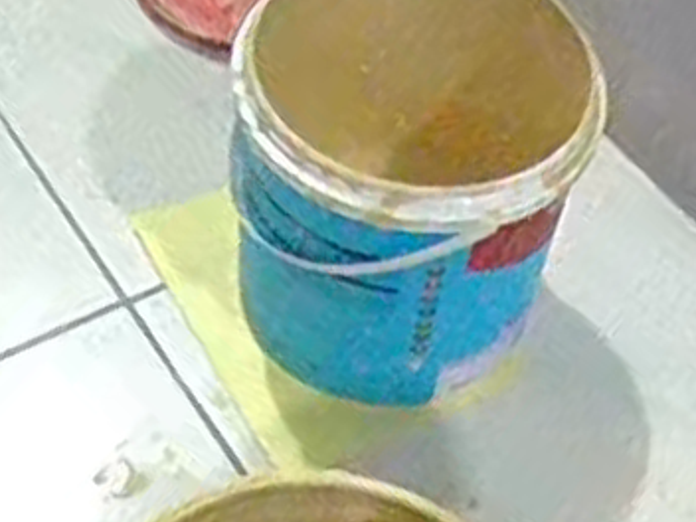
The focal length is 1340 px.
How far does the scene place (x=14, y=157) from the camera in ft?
2.718

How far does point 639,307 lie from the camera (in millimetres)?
795

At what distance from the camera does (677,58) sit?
0.799 m

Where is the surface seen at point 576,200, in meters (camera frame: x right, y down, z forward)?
(0.139, -0.037, 0.808)

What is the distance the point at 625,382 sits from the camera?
785 millimetres

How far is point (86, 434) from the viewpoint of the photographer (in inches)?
29.03

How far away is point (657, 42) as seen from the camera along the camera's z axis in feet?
2.652

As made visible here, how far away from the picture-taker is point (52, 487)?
2.357 ft

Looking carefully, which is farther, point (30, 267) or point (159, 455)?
point (30, 267)

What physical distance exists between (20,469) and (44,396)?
4.7 centimetres

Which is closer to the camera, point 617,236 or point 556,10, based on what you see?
point 556,10

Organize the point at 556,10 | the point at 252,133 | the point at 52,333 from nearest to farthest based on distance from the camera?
the point at 252,133 < the point at 556,10 < the point at 52,333

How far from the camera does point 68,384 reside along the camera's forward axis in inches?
29.81

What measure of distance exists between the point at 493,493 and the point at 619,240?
0.180 m

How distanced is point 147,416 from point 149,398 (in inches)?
0.44

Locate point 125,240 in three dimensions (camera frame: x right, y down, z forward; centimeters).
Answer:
(-13.1, -1.2, 79.4)

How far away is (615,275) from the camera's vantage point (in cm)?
80.1

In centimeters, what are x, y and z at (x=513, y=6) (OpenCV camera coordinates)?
(8.7, -13.4, 70.8)

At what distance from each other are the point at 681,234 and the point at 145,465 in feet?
1.167

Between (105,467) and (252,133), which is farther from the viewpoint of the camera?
(105,467)

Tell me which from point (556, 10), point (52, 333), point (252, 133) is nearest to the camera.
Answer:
point (252, 133)

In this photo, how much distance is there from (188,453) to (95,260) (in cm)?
13.8
